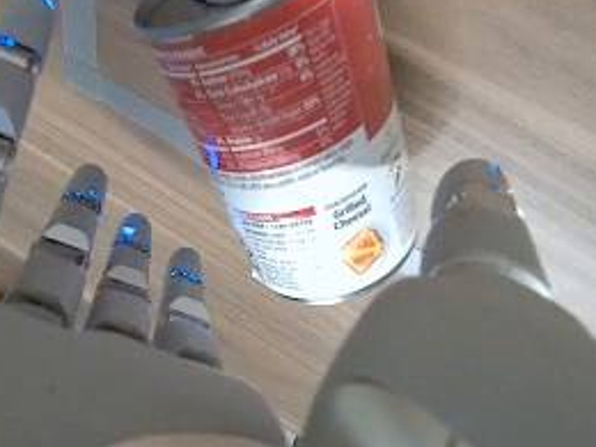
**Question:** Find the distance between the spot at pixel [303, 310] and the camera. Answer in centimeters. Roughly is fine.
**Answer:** about 31 cm

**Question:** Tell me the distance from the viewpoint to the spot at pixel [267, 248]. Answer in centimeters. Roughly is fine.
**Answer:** about 17 cm

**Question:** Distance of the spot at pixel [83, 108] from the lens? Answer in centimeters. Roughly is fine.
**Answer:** about 26 cm

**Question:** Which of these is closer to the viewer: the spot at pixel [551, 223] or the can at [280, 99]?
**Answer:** the can at [280, 99]

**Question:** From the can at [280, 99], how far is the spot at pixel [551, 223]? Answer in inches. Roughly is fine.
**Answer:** about 5 in

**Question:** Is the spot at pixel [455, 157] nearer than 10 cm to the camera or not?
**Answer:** no

